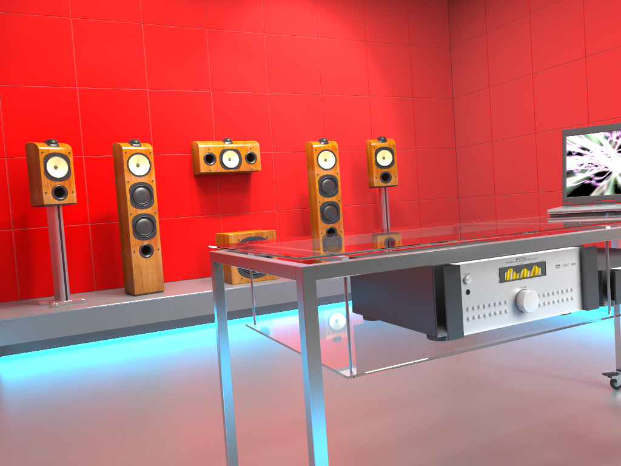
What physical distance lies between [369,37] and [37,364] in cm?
385

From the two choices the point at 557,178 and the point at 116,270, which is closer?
the point at 116,270

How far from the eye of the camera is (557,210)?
161cm

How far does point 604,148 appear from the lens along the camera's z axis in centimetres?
180

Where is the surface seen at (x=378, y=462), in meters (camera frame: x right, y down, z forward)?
(0.20, 0.68, 1.60)

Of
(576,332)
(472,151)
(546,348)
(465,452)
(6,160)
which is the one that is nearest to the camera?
(465,452)

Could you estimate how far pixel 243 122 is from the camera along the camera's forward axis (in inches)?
176

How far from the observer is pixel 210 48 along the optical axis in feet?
14.3

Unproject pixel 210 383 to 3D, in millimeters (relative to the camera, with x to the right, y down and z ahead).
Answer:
(-453, 682, 2444)

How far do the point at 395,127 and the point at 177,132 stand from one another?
2074mm

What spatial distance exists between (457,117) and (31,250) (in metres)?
4.02

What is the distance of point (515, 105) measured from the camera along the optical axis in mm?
4728

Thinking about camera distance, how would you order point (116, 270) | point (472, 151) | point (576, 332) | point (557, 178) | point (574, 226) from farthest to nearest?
point (472, 151) → point (557, 178) → point (116, 270) → point (576, 332) → point (574, 226)

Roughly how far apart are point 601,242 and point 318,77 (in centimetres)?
268

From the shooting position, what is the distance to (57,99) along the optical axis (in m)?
3.87

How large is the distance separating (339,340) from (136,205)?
2752 mm

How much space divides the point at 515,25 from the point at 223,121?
2653 millimetres

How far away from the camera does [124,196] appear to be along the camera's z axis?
3589 millimetres

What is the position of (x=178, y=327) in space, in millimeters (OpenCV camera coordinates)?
(-904, 646, 3684)

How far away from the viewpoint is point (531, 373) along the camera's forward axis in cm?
228

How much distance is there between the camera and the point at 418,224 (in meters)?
5.27

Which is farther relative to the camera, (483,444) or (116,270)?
(116,270)

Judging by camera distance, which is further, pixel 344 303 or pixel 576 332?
pixel 344 303
